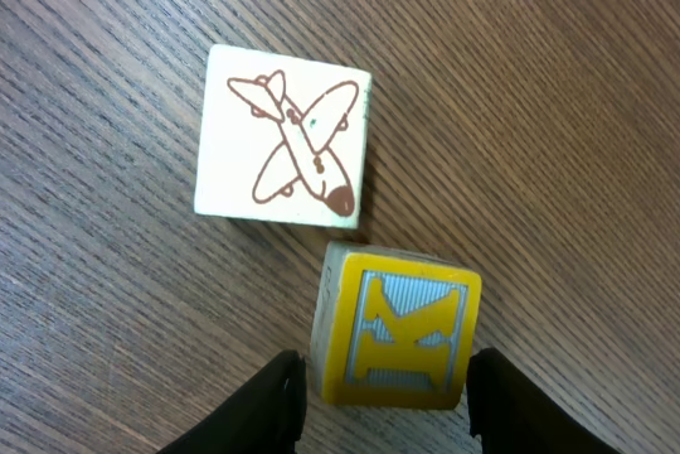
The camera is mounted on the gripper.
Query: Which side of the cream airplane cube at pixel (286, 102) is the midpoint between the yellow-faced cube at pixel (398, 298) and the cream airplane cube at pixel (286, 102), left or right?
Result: Right.
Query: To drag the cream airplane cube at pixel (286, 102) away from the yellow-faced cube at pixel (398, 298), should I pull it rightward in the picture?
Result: No.
